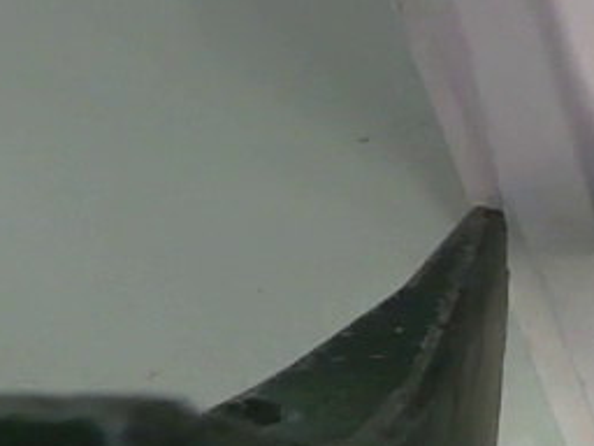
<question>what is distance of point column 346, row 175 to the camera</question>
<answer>15.2 centimetres, roughly.</answer>
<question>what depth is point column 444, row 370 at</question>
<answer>Close to 8.7 centimetres.</answer>
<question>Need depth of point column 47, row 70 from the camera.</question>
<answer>15.0 centimetres, roughly.</answer>
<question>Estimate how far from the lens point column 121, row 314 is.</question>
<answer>About 16.9 centimetres.</answer>
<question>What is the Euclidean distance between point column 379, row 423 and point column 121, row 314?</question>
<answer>Estimated: 10.0 centimetres.</answer>
